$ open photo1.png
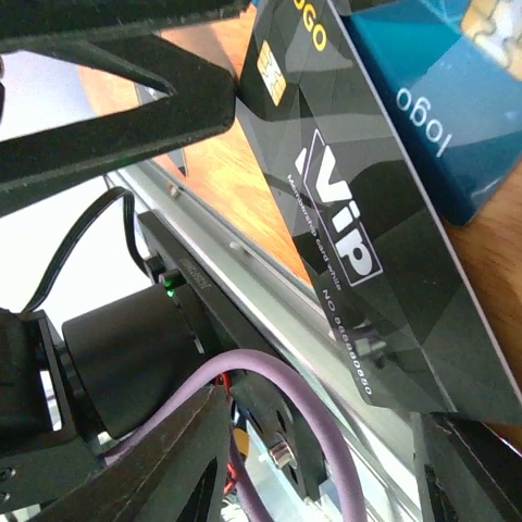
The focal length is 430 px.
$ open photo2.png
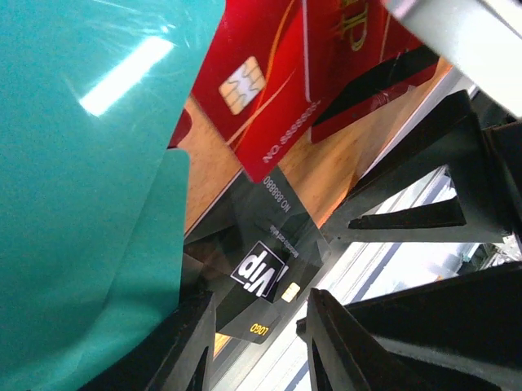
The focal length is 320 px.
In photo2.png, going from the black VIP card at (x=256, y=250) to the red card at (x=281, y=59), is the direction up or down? Up
